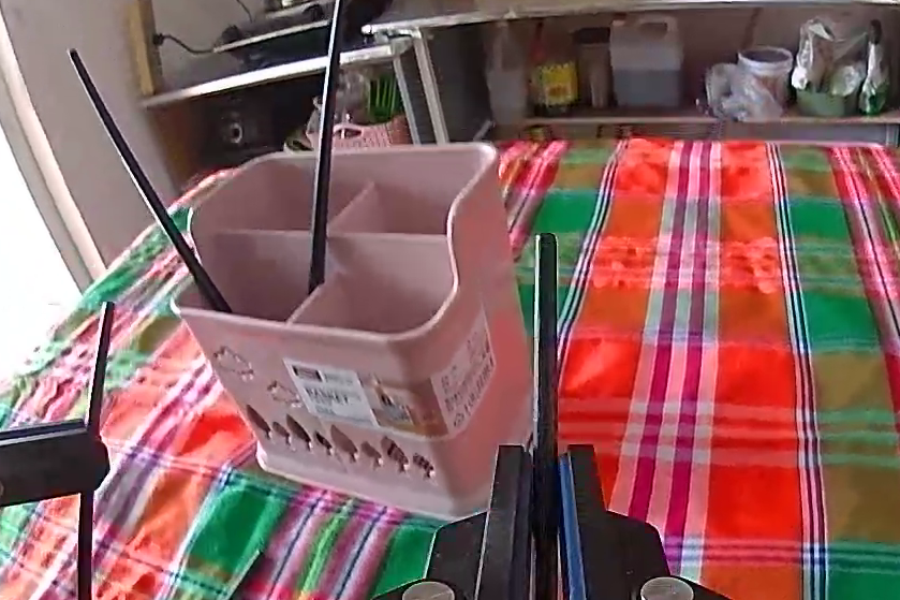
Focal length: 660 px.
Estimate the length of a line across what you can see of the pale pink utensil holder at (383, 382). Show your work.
Real span ≈ 16.9 cm
Edges: (344, 153), (361, 495)
Apparent span = √((361 - 344)² + (495 - 153)²) = 342 px
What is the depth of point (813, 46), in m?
1.246
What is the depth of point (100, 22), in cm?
115.5
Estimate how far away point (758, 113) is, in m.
1.370
